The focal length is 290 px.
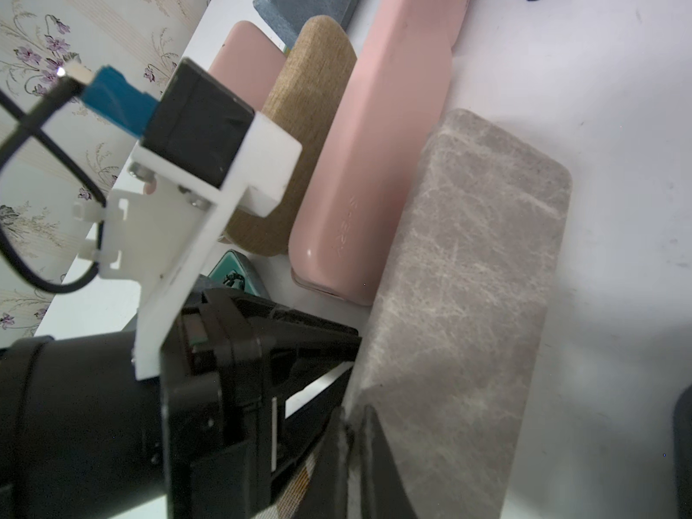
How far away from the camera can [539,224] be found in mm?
123

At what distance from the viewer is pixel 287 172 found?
0.376 feet

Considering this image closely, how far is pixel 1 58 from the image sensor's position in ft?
1.35

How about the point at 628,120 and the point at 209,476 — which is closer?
the point at 209,476

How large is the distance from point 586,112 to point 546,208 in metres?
0.07

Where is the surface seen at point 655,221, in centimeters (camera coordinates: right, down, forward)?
(13.7, -1.6, 12.8)

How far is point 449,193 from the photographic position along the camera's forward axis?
0.11 metres

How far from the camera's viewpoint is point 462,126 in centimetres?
11.9

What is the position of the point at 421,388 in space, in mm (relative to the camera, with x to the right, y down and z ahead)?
(26, 41, 99)

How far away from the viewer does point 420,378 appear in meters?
0.10

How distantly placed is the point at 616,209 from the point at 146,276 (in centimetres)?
20.2

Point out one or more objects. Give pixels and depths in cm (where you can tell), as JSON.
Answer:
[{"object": "shut pink case", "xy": [372, 156], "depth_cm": 14.6}, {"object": "glasses case", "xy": [472, 270]}]

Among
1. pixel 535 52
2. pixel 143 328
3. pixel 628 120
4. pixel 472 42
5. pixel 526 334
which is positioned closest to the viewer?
pixel 143 328

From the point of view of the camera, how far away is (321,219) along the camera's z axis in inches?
5.24

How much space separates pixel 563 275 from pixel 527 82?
0.372 feet

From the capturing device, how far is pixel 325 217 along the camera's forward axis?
0.438ft

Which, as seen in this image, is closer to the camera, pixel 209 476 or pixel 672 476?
pixel 209 476

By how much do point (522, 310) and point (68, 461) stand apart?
15.9 centimetres
